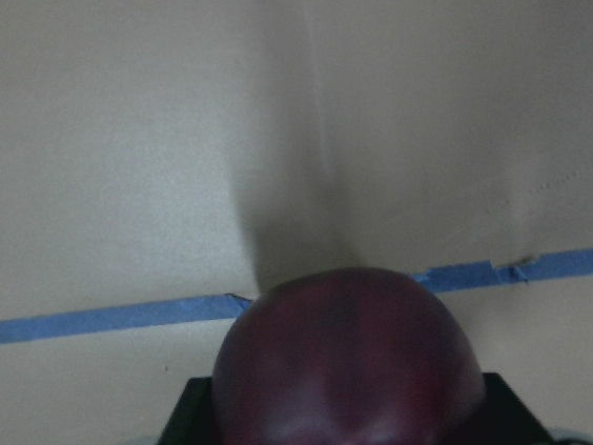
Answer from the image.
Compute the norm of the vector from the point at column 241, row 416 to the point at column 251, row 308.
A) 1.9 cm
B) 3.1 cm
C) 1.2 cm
B
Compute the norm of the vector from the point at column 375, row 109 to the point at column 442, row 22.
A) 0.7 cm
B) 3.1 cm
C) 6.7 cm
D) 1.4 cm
B
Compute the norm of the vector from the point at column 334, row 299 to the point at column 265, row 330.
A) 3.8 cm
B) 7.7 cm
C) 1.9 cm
C
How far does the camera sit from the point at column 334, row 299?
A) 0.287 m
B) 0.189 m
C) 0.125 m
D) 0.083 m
C
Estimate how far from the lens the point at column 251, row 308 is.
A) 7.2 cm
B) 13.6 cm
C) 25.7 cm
B
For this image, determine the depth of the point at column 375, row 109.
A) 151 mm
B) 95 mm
A
